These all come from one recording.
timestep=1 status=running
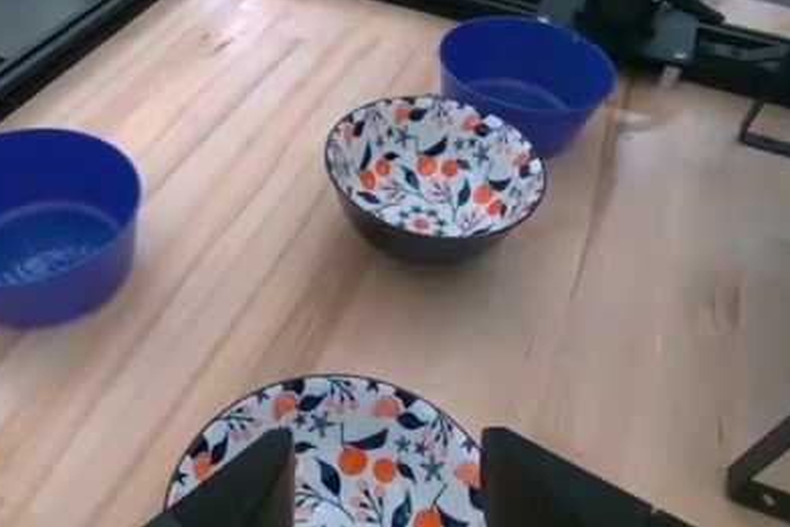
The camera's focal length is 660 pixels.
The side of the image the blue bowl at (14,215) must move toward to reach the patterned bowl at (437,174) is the right.
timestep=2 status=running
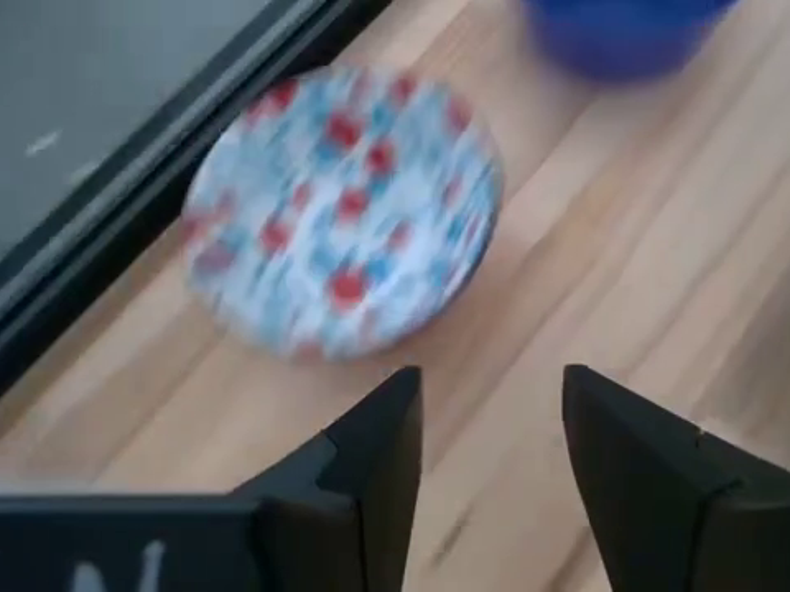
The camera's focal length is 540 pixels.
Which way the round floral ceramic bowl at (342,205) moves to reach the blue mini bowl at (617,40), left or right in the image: right.
